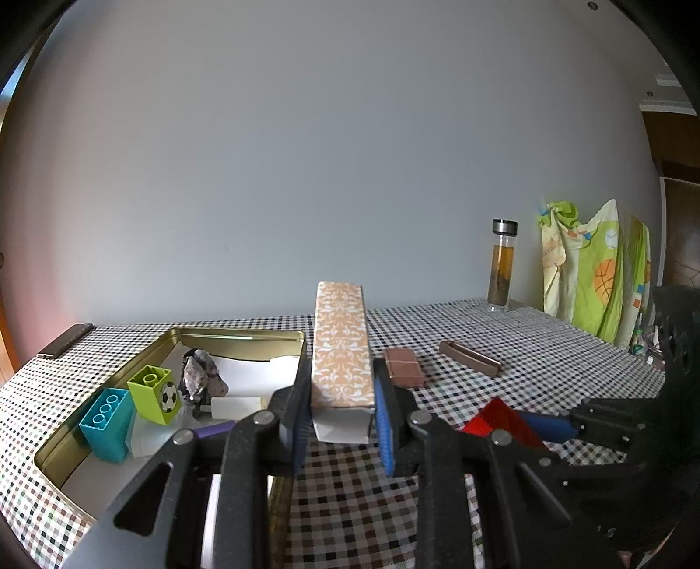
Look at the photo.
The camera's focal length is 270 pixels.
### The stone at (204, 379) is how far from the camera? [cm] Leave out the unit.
21.0

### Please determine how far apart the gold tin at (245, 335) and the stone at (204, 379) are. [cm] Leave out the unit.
11.8

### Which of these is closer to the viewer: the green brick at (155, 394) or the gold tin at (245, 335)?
green brick

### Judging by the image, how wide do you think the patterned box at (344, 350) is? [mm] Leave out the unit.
24

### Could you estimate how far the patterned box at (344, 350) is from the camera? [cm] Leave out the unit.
11.3

